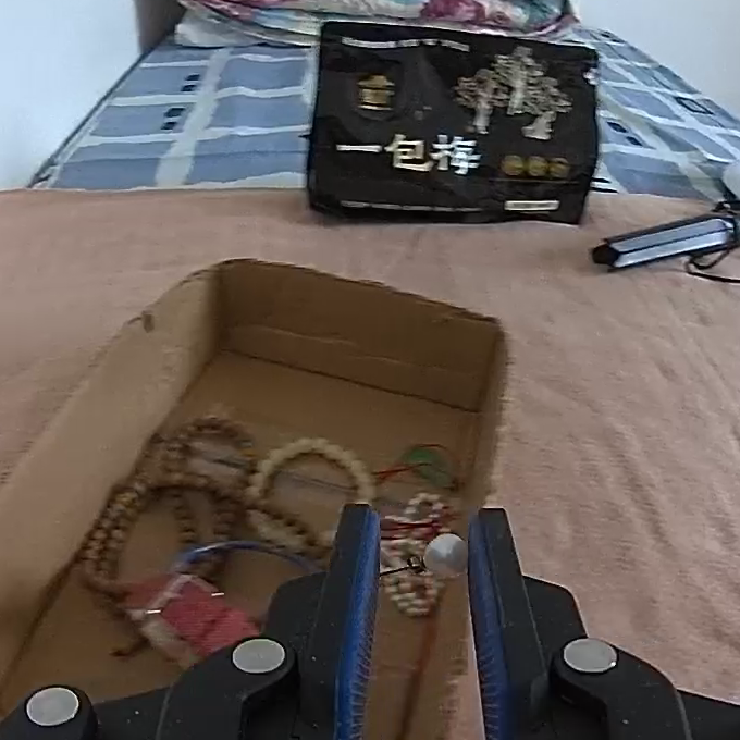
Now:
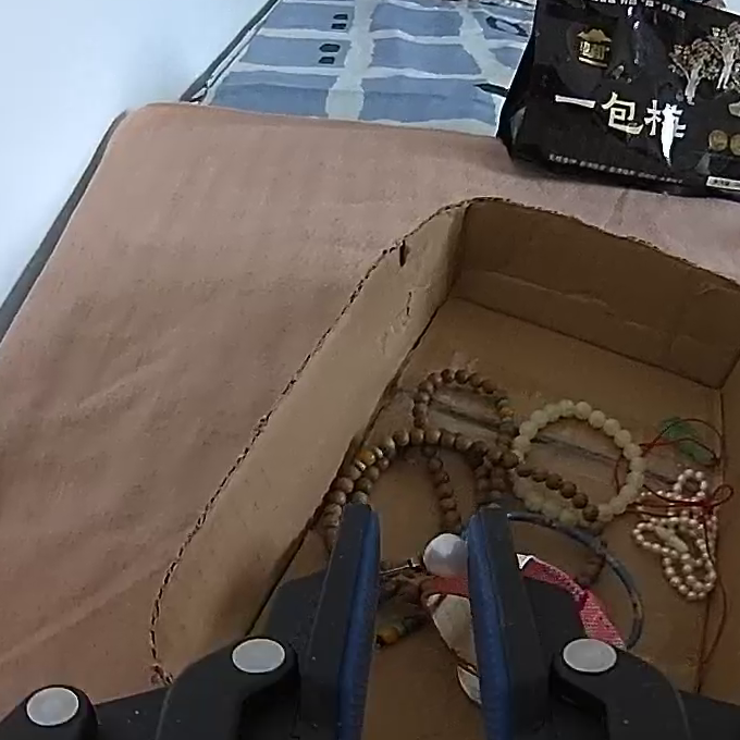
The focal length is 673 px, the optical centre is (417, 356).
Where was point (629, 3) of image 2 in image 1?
[410, 45]
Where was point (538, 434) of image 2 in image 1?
[277, 471]
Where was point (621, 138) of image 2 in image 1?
[410, 177]
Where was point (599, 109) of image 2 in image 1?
[383, 152]
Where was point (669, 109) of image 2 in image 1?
[459, 141]
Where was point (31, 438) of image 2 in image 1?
out of view
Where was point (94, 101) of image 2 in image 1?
out of view
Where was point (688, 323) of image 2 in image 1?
[432, 354]
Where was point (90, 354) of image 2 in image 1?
out of view
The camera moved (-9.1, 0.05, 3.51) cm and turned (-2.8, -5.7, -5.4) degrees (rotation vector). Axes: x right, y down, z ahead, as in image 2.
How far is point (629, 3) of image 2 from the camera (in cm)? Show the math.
In image 1: (410, 45)
Lens distortion: too large to triangulate
Depth ≈ 42.3 cm
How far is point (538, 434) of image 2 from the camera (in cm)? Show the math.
In image 1: (277, 471)
Lens distortion: small
Corrected for the turn = (277, 471) rotated by (2.8, 5.7, 5.4) degrees = (338, 426)
Disparity in x = 338 − 538 = -200 px
Pixels from centre = 338 − 417 = -79 px
Depth = (focal length × move right − pixels from centre × move ahead) ÷ disparity = (673 × (-9.1) − (-79) × 3.51) ÷ (-200) = (-6124.3 − (-277.29)) ÷ (-200) = -5847.01 ÷ (-200) = 29.2 cm
